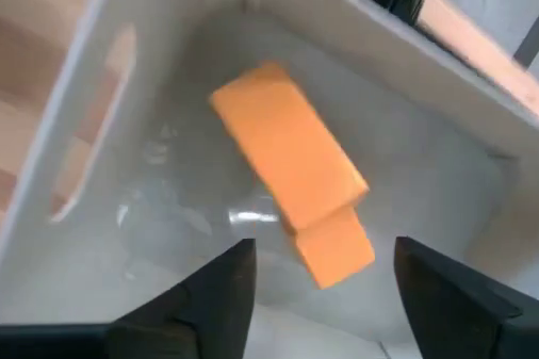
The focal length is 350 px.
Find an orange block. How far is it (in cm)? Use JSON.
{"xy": [314, 181], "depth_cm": 14.1}
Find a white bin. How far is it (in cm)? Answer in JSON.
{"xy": [513, 200], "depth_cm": 18.6}
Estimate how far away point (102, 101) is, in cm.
15.1
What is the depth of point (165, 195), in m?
0.17
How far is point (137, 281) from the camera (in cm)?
17.3
